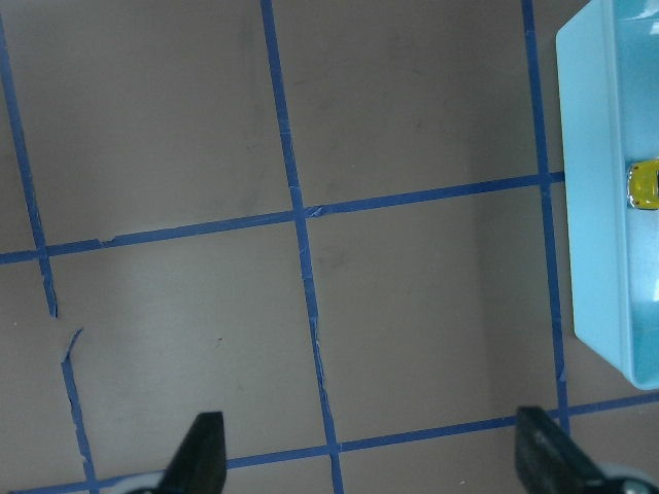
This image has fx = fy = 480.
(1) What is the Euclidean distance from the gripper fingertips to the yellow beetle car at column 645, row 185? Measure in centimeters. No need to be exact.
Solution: roughly 40 centimeters
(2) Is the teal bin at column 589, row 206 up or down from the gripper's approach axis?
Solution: up
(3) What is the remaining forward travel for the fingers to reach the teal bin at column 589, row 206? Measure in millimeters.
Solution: roughly 264 millimeters
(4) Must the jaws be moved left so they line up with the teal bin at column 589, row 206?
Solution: no
